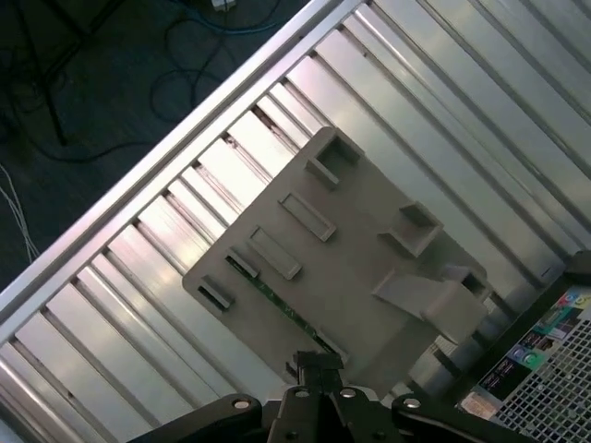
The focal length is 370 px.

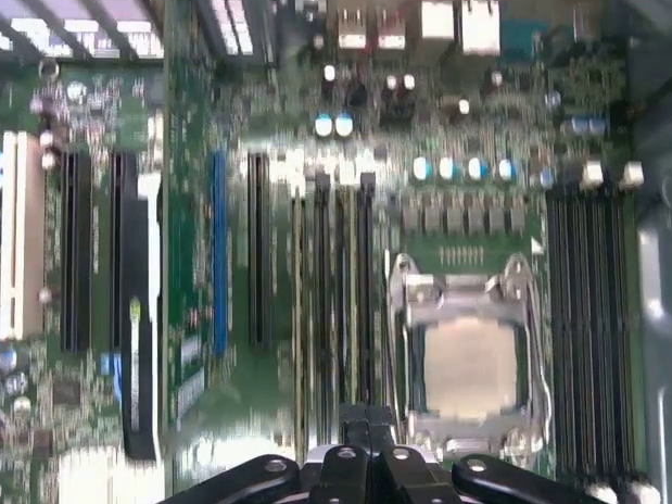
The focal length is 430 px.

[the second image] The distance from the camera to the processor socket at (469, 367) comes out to 195 millimetres.
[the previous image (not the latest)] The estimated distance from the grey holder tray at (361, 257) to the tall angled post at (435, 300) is 134 millimetres.
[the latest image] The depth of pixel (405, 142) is 208 millimetres.
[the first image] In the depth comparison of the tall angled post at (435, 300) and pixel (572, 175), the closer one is the tall angled post at (435, 300).
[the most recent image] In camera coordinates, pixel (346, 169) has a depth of 204 millimetres.
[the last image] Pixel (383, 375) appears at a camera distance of 197 millimetres.
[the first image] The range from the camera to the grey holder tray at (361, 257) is 347 millimetres.
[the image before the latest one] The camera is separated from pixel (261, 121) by 361 millimetres.
